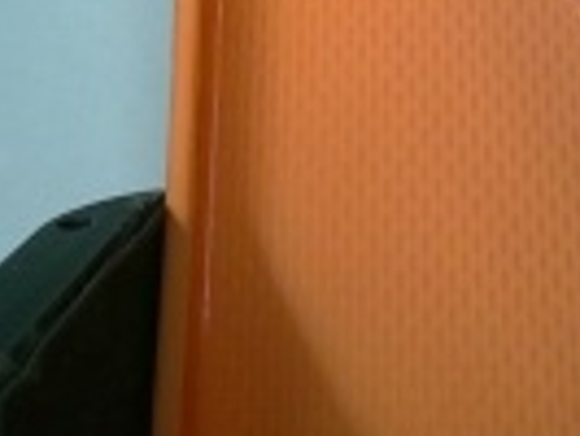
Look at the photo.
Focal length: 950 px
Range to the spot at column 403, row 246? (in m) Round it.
0.09

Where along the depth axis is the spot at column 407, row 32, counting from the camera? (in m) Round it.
0.09

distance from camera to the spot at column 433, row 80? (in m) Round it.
0.09

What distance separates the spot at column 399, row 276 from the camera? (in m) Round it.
0.09

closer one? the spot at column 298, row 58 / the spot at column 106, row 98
spot at column 298, row 58

